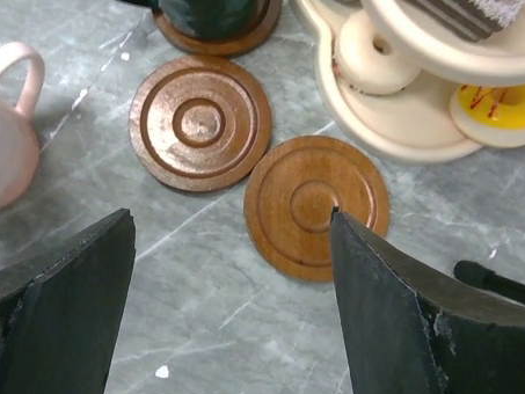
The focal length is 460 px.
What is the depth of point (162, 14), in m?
0.37
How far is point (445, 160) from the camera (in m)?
0.35
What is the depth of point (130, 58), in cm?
37.0
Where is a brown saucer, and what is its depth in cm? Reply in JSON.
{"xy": [310, 175], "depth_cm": 34.8}
